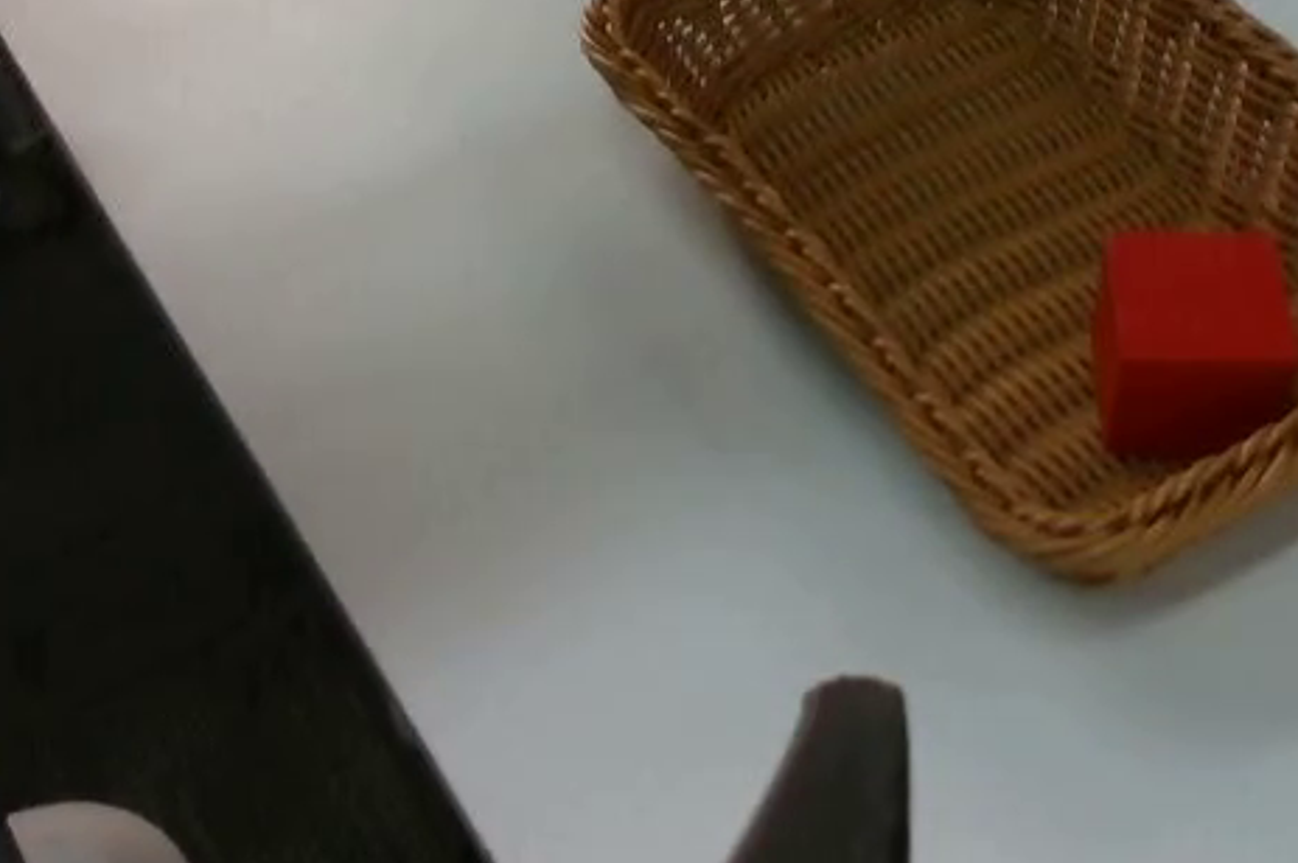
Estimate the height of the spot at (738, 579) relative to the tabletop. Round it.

Its height is 0cm.

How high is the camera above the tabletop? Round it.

It's 41cm up.

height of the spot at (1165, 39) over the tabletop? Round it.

It's 5cm up.

